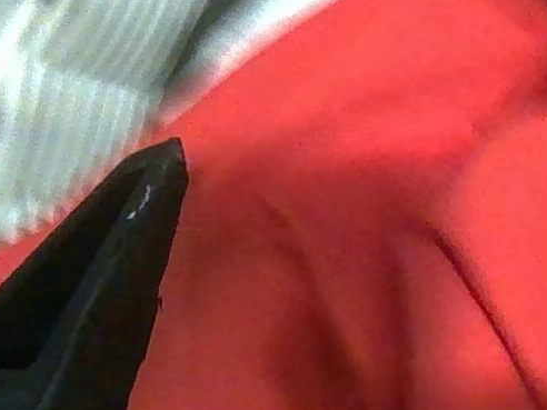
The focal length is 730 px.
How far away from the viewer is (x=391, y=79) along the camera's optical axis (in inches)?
6.26

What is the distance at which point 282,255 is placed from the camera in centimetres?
16.0

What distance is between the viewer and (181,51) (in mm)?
228

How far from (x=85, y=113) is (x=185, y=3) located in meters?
0.044

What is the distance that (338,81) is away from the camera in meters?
0.162

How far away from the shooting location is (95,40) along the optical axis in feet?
0.694

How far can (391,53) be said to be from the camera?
16.0 centimetres

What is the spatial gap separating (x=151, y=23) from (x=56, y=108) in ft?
0.119

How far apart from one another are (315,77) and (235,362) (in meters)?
0.065

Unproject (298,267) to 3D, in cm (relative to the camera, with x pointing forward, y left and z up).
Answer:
(15.8, -0.6, -1.3)

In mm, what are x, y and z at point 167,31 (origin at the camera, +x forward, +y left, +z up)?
(224, 31, 52)

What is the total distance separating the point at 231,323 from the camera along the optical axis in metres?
0.161

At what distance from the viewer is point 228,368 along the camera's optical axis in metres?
0.161

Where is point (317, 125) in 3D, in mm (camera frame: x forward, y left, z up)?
(162, -10, 18)

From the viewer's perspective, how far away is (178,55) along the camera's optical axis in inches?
8.96
